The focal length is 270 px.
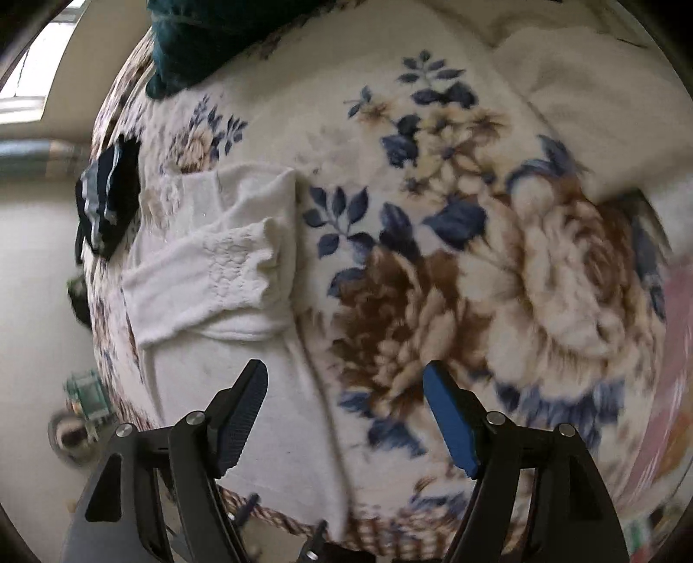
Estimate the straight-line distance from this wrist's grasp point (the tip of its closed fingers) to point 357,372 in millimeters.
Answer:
137

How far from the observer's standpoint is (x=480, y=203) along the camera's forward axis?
0.652 feet

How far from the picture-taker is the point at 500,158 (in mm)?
185

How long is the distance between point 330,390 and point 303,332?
0.222 ft

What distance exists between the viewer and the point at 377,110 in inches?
8.67

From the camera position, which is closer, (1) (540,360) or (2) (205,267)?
(1) (540,360)

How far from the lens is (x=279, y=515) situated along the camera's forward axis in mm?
339

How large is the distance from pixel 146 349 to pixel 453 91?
2.136 feet

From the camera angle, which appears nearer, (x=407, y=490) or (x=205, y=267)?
(x=407, y=490)

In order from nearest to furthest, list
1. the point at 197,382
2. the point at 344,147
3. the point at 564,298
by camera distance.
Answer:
the point at 564,298 < the point at 344,147 < the point at 197,382

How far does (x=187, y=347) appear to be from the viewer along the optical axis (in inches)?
14.48

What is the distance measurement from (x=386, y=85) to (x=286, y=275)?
0.223m

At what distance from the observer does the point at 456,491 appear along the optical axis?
0.224m

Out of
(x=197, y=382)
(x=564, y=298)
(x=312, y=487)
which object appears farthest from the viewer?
(x=197, y=382)

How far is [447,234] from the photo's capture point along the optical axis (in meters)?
0.214

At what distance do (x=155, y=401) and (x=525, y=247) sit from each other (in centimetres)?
69.1

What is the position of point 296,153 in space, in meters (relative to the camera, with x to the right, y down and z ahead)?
(-0.055, -0.148, 0.261)

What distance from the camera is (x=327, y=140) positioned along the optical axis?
0.245 m

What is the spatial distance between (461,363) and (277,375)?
0.646 feet

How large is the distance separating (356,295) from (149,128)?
2.038ft

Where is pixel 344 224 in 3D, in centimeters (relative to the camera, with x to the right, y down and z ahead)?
(-0.3, -6.4, 25.1)

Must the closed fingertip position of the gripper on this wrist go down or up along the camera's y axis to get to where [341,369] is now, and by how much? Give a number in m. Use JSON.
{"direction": "down", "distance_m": 0.041}

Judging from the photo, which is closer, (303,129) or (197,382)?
(303,129)

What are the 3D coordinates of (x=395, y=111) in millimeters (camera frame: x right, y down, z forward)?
(46, -173, 214)

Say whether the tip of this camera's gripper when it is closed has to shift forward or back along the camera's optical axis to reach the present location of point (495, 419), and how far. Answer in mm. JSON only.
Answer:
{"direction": "back", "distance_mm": 59}

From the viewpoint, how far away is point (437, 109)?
0.651ft

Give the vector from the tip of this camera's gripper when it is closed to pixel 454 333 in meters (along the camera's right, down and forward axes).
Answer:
(0.091, -0.001, 0.090)
